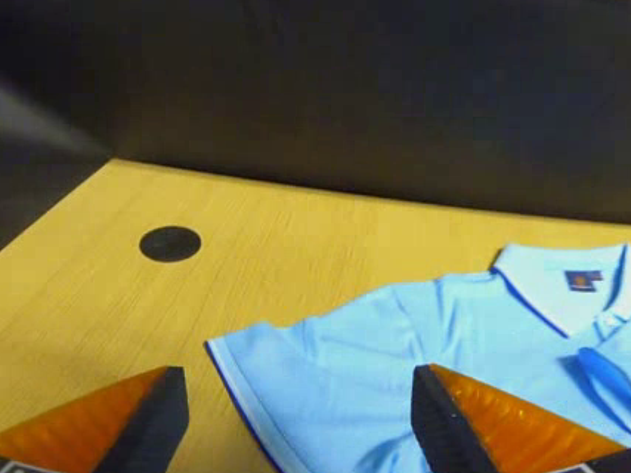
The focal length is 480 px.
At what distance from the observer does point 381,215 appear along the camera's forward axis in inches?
17.11

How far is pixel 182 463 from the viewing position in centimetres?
21.8

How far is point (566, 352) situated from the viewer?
31.0cm

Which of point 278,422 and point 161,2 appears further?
point 161,2

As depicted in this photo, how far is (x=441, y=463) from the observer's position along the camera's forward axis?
0.375 ft

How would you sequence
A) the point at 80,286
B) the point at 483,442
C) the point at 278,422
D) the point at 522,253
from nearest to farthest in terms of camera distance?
1. the point at 483,442
2. the point at 278,422
3. the point at 80,286
4. the point at 522,253

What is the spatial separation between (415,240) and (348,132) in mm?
120

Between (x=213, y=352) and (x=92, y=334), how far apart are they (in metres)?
0.081

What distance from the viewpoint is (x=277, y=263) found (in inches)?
14.46

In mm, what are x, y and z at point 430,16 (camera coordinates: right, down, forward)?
(80, -168, 288)

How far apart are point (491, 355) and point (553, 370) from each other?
0.048 metres

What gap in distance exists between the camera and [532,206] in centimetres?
43.5

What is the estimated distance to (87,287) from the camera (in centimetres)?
31.9

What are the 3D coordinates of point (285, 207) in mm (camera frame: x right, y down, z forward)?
(-27, -29, 433)

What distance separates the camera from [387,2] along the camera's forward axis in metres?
0.284

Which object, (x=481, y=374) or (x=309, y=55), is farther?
(x=309, y=55)

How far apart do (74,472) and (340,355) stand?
226 millimetres

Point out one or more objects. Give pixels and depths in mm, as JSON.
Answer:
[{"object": "light blue polo shirt", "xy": [500, 359], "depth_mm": 302}, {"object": "wooden table", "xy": [101, 315], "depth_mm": 299}]
